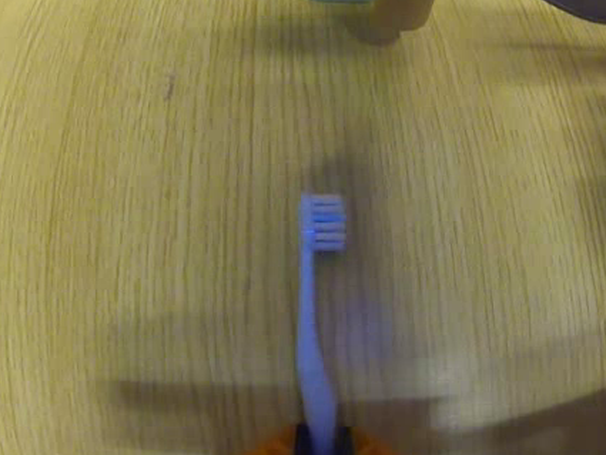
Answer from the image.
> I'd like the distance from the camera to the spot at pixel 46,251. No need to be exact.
166 mm
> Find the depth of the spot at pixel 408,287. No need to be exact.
158 mm
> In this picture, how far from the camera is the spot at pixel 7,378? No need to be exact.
151 mm
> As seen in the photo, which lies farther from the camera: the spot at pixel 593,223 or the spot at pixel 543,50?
the spot at pixel 543,50
